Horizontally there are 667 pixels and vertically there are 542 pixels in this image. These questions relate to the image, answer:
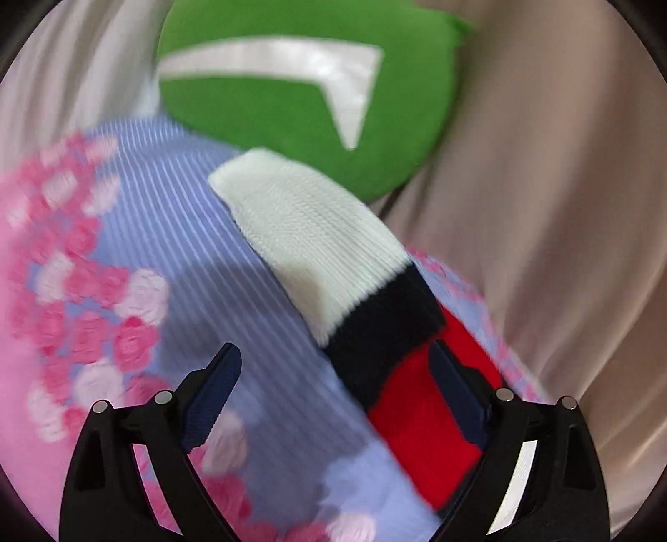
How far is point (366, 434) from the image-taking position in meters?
0.130

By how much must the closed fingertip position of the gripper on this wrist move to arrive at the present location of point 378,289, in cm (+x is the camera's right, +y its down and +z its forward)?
(2.7, -2.4, 2.2)

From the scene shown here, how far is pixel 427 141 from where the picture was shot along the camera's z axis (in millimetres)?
201

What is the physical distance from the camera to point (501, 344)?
27.7 cm

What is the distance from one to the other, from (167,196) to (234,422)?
157mm

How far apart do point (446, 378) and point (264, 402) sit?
9.2cm

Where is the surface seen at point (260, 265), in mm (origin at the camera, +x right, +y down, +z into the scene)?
(-45, -4, 156)

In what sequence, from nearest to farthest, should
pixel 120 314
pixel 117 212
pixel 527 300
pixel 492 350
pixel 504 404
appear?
pixel 504 404 < pixel 120 314 < pixel 117 212 < pixel 527 300 < pixel 492 350

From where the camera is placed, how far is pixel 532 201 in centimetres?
17.2

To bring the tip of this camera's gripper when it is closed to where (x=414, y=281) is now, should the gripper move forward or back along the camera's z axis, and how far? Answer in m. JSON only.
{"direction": "forward", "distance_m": 0.025}

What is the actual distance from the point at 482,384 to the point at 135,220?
0.708ft

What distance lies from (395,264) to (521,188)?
0.481 ft

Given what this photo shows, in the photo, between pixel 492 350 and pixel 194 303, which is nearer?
pixel 194 303

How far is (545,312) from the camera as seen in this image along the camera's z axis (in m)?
0.207

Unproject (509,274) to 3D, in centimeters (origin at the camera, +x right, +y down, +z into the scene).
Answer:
(18.7, 0.3, 22.6)

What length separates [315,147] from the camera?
0.204m

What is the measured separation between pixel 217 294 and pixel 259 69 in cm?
18.2

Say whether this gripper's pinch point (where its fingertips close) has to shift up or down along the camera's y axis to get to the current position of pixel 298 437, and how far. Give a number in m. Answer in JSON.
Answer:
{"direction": "down", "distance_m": 0.056}

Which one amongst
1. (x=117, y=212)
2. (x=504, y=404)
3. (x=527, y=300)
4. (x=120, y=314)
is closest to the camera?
(x=504, y=404)

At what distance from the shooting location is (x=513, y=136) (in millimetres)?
155

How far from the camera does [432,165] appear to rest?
225 mm

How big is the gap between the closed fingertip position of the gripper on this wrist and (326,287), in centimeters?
3.3

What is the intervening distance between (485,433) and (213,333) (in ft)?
0.445

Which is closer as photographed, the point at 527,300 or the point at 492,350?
the point at 527,300

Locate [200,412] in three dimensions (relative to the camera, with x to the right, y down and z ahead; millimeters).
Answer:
(-46, 48, 70)

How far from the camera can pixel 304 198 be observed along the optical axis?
0.171m

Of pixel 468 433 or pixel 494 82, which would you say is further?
pixel 494 82
